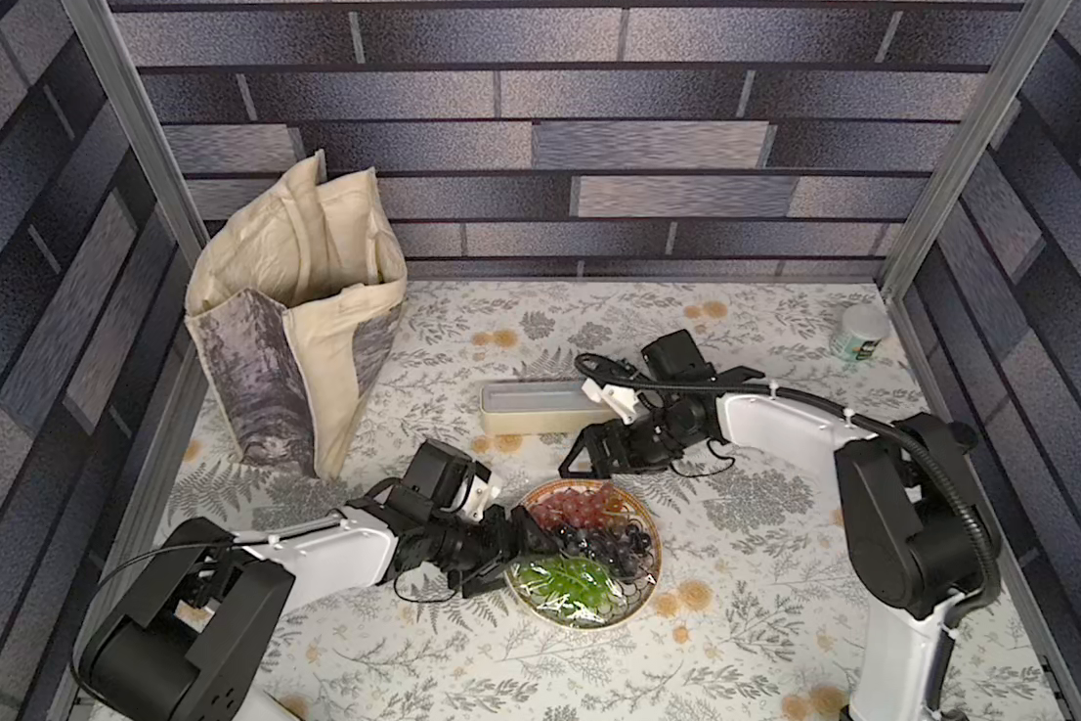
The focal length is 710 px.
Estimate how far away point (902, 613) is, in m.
0.533
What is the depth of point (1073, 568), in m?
0.867
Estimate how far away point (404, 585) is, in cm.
90.1
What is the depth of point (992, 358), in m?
1.016
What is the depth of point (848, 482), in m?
0.542
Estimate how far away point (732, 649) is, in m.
0.852
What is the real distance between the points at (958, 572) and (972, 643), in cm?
43.9
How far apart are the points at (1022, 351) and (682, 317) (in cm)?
47.1
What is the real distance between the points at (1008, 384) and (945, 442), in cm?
56.0
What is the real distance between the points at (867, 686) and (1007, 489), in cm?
51.3
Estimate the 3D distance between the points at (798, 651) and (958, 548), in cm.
39.0
